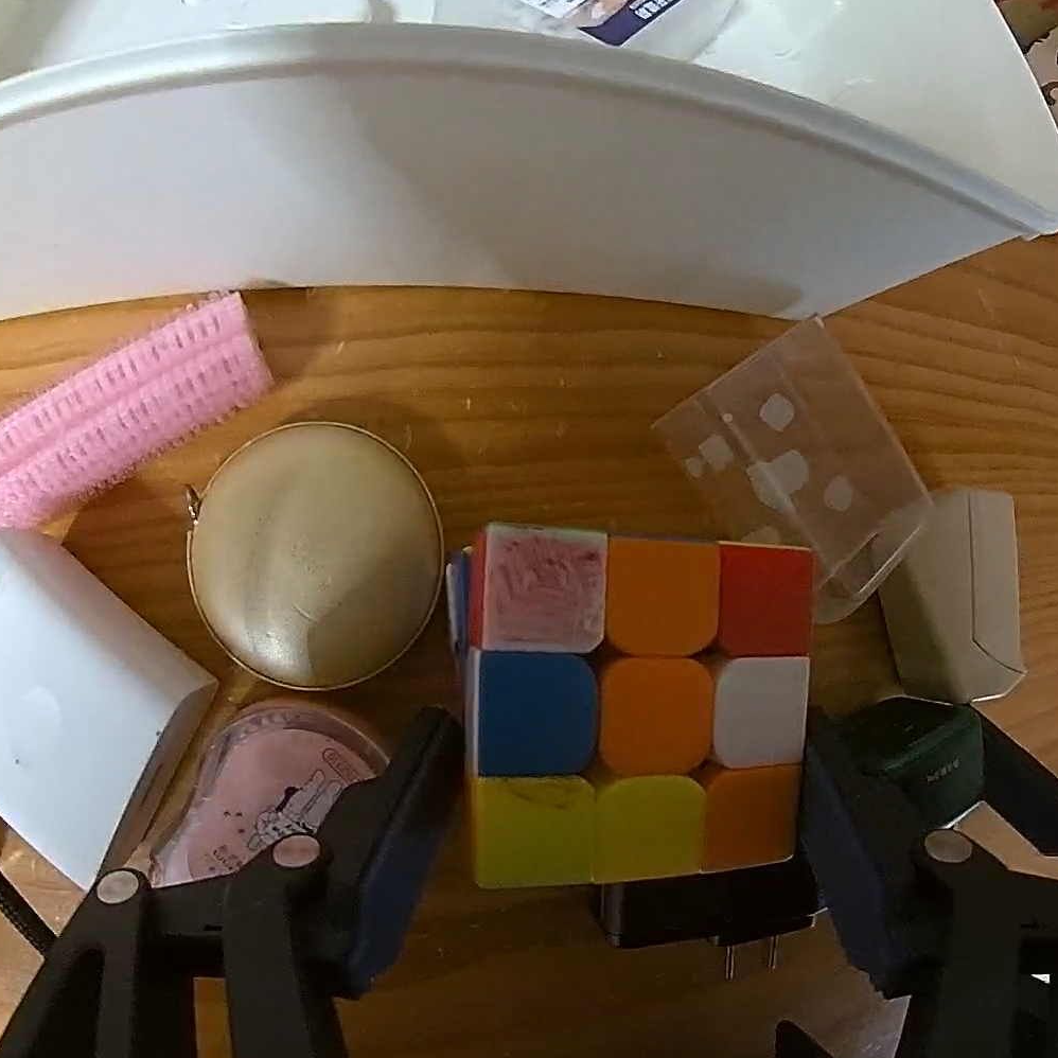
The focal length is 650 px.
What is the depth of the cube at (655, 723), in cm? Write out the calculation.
Real size ≈ 1.8 cm
Edge pixels: (654, 773), (657, 658)
Size in pixels = √((657 − 654)² + (773 − 658)²) = 115 px
Distance from the camera = focal length × real size ÷ size in pixels = 650 × 1.8 ÷ 115 = 10.2 cm
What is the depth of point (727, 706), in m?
0.099
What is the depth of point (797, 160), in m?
0.086
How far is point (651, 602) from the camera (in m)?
0.096
